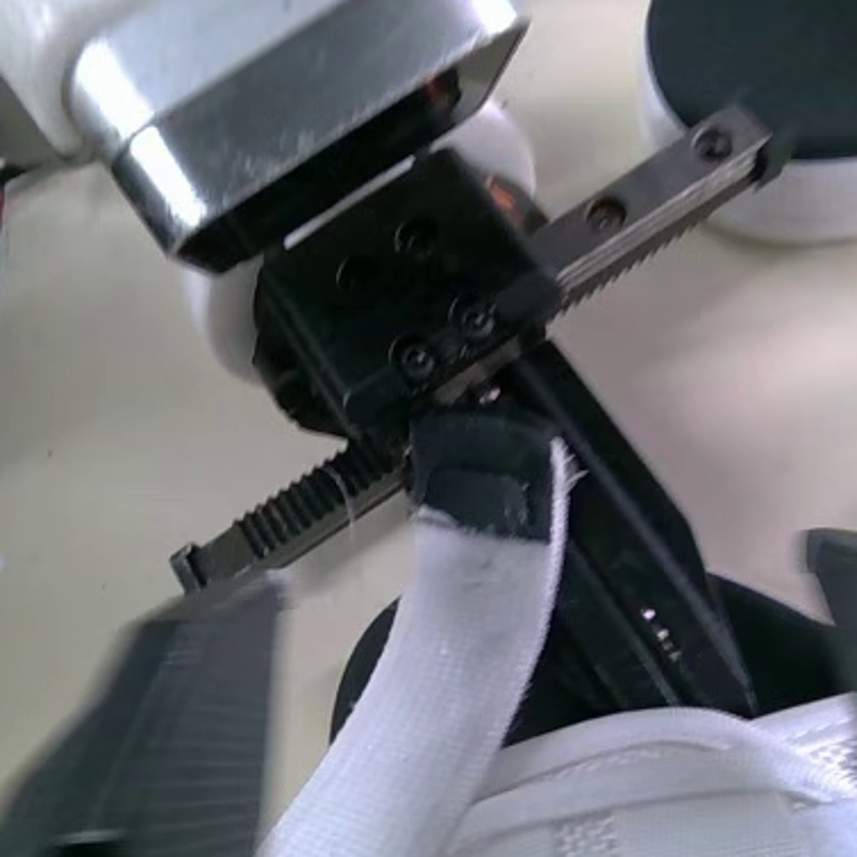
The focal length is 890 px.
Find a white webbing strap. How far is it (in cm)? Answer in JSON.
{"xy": [348, 855], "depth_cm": 10.1}
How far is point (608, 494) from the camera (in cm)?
12.2
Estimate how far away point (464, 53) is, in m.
0.092
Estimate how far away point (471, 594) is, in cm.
10.8
